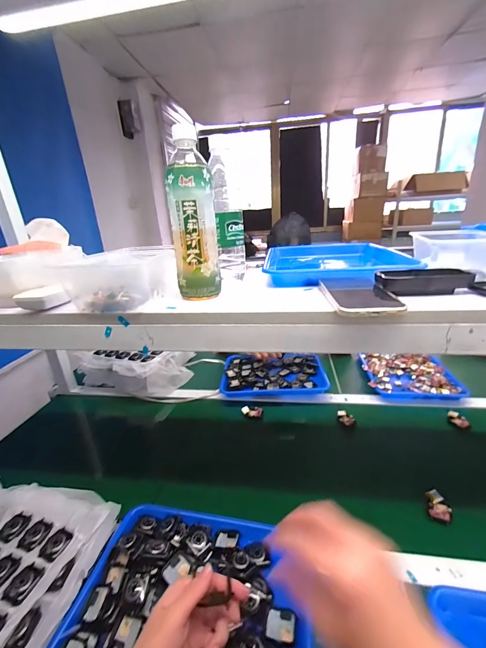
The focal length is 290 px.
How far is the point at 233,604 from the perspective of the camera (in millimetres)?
318

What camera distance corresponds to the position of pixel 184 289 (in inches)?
16.44

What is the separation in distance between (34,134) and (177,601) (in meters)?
1.57

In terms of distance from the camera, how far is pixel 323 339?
0.36 m

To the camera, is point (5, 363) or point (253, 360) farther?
point (5, 363)

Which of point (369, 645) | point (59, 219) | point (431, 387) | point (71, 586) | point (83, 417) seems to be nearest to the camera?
point (369, 645)

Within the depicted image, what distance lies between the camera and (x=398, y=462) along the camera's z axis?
0.62 m

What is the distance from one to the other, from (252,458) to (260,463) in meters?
0.03

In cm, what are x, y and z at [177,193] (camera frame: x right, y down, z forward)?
(-8.3, -16.6, 36.8)

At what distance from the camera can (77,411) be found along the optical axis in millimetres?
1016

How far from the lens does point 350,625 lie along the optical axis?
21.7 cm

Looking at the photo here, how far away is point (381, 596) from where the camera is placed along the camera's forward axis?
0.708 ft

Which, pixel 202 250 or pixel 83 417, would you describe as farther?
pixel 83 417

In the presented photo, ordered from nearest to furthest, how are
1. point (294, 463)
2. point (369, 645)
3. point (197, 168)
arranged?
point (369, 645) < point (197, 168) < point (294, 463)

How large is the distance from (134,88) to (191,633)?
2.76 m

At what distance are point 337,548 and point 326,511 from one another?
31mm

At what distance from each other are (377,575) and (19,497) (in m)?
0.64

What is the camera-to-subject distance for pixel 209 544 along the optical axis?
0.47 meters

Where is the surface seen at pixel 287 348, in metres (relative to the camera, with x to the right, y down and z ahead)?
(0.056, 0.031, 0.369)

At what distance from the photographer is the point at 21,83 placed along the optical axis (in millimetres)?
1104

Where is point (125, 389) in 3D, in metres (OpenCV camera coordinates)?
(-0.388, 0.217, 0.957)

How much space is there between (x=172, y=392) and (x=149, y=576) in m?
0.53

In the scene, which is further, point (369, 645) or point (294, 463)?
point (294, 463)
